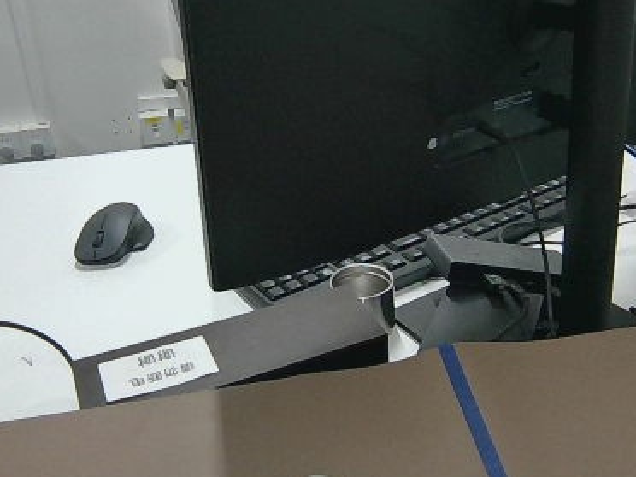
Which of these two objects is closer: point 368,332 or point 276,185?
point 276,185

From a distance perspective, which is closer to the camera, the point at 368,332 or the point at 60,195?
the point at 368,332

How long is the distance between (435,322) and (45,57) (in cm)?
191.3

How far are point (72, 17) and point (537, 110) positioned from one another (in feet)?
6.181

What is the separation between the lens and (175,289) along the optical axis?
2.657 ft

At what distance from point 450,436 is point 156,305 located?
1.354 feet

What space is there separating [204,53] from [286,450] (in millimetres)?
233

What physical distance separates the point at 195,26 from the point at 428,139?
0.198m

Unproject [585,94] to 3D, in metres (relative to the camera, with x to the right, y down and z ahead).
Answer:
(0.184, -0.099, 0.535)

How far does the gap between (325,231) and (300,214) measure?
1.10 inches

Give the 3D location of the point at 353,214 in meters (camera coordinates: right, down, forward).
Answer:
(0.025, -0.017, 0.567)

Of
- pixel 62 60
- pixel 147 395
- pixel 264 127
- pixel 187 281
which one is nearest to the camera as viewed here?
pixel 264 127

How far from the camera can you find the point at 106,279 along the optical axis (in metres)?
0.840

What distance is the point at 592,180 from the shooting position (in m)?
0.559

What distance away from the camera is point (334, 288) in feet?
2.190

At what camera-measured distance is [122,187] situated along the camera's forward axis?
1037mm

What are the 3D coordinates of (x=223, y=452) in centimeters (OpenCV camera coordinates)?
(-5.4, 12.2, 46.0)

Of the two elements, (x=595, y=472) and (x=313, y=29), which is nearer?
(x=595, y=472)

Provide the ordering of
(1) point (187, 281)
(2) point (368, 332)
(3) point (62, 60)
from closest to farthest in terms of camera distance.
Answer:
(2) point (368, 332) < (1) point (187, 281) < (3) point (62, 60)

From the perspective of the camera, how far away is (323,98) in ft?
1.667

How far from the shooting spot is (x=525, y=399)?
0.477 metres

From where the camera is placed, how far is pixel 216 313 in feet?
2.525

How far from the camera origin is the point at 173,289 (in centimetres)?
81.0
